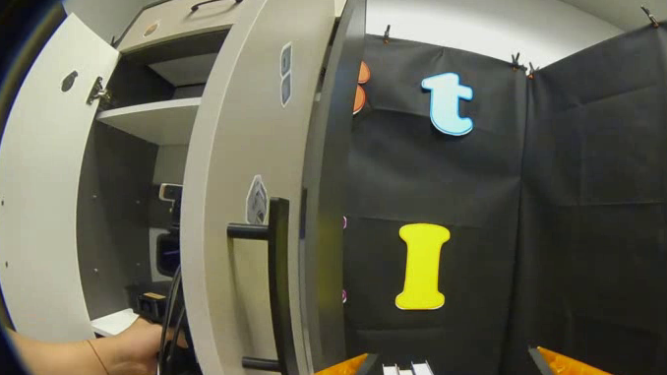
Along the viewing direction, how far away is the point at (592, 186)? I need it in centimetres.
67.1
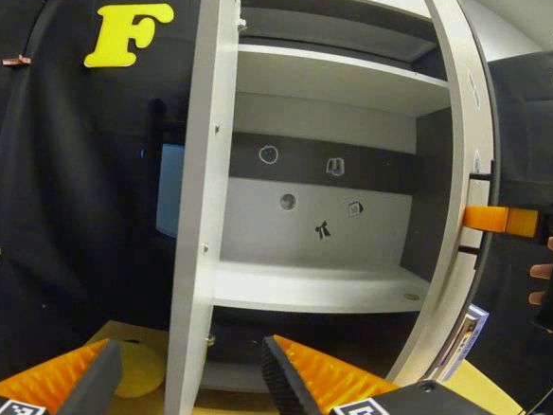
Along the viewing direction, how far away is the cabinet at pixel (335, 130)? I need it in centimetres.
73.6
